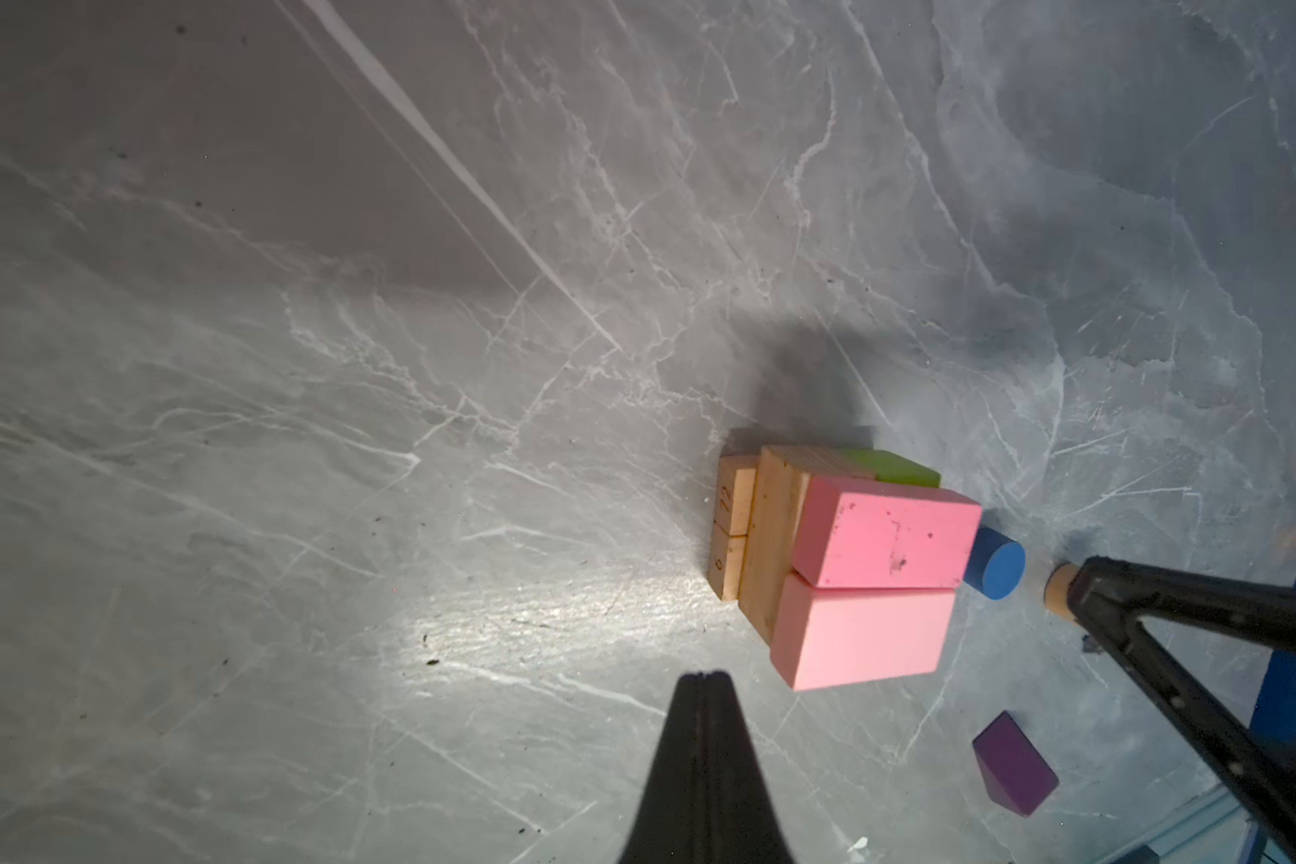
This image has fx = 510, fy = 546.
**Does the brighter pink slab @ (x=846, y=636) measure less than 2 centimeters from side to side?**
no

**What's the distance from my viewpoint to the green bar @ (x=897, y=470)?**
17.9 centimeters

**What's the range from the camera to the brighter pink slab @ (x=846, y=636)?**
15.8 centimeters

